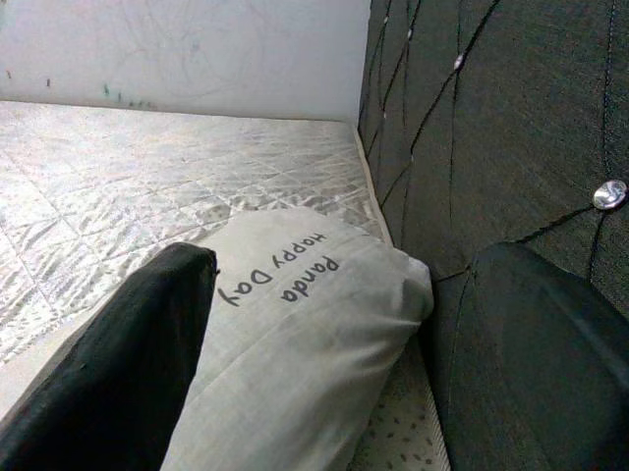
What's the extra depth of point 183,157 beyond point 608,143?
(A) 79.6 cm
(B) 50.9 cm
(A)
